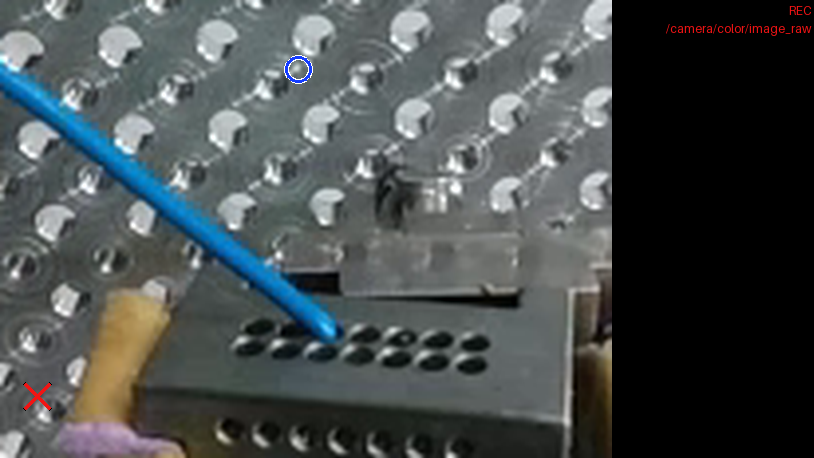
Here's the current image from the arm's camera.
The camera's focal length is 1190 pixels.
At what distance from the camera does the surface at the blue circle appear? 9.6 inches.
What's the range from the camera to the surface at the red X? 11.2 inches.
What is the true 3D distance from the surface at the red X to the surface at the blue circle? 4.0 inches.
